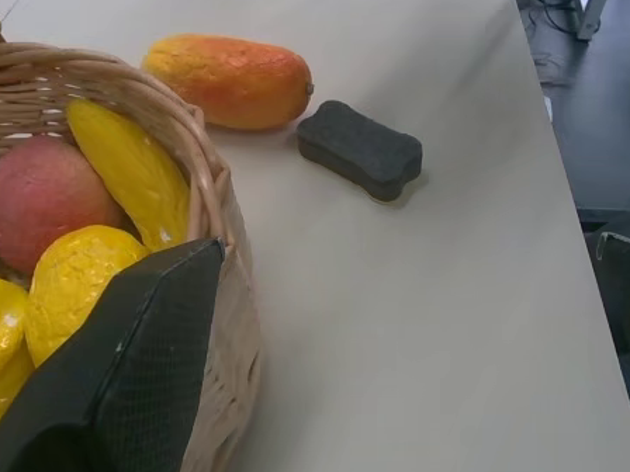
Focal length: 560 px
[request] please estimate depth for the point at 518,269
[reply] 11.3 in.
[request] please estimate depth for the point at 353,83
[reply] 14.9 in.
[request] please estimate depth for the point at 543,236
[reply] 11.7 in.
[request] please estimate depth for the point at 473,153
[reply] 13.2 in.
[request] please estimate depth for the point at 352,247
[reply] 11.9 in.
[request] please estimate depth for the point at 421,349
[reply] 10.3 in.
